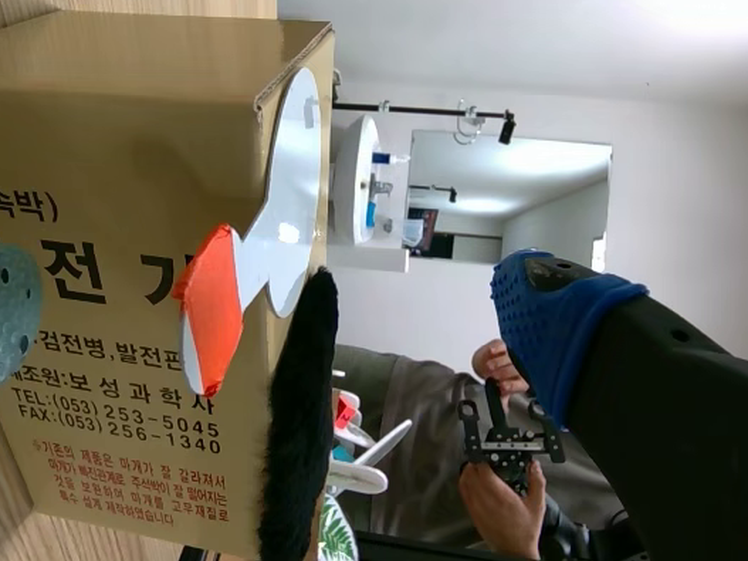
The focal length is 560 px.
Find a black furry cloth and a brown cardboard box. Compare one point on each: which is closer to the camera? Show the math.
Black furry cloth: at (301, 432), depth ≈ 17.1 cm
Brown cardboard box: at (90, 139), depth ≈ 12.5 cm
Comparison: 12.5 < 17.1
Closer to the camera: brown cardboard box
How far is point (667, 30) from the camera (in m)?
1.864
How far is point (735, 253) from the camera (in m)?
2.397
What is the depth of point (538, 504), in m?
0.789
